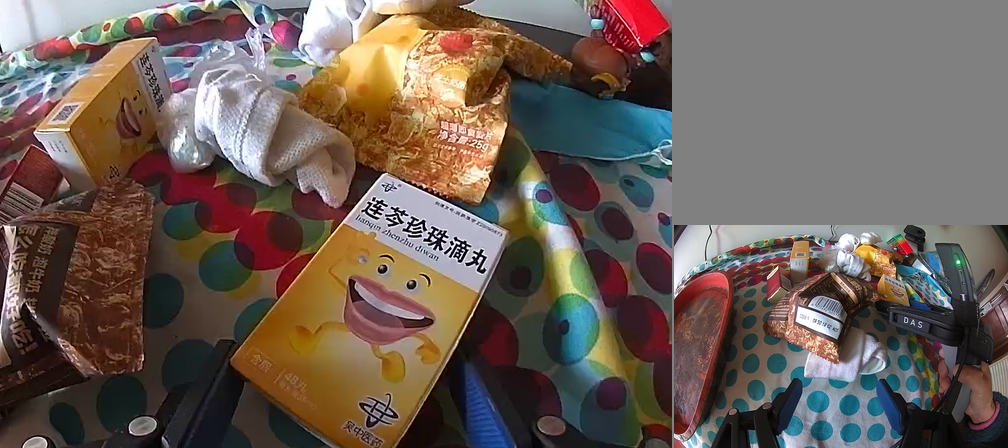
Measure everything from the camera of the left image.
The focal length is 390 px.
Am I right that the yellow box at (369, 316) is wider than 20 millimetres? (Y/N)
Y
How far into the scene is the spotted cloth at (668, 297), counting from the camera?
It's roughly 137 millimetres from the lens.
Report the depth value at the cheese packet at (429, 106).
163 millimetres from the camera.
